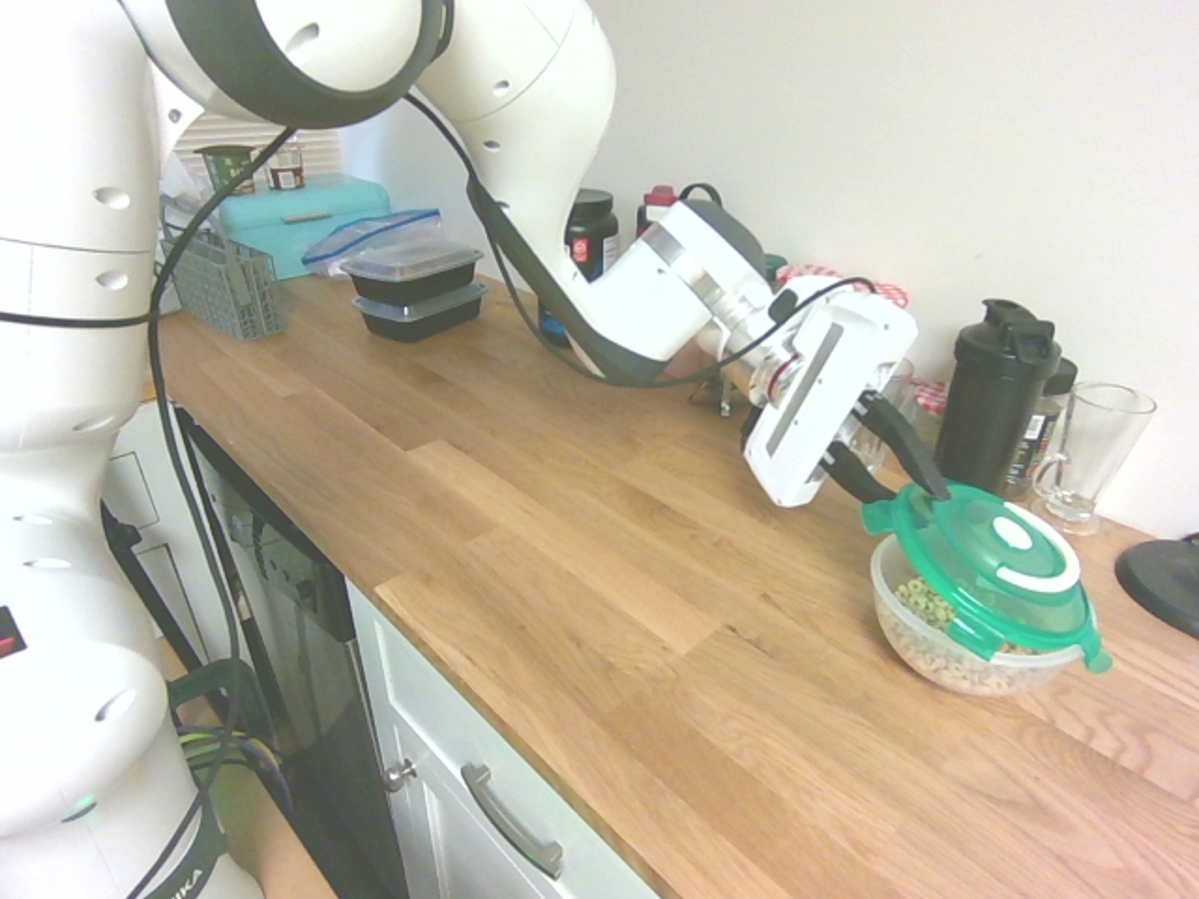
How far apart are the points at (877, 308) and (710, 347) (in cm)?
17.1
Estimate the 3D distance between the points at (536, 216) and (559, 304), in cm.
8.4
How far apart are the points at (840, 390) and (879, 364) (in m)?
0.037
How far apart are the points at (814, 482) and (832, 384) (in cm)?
10.1
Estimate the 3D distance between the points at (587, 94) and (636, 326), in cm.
20.5
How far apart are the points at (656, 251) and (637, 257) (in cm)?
1.8
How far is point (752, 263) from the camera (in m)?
0.620
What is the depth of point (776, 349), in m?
0.624
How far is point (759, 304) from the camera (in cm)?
65.0
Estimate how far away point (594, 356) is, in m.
0.615
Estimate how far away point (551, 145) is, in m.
0.455
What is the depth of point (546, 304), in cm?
56.9
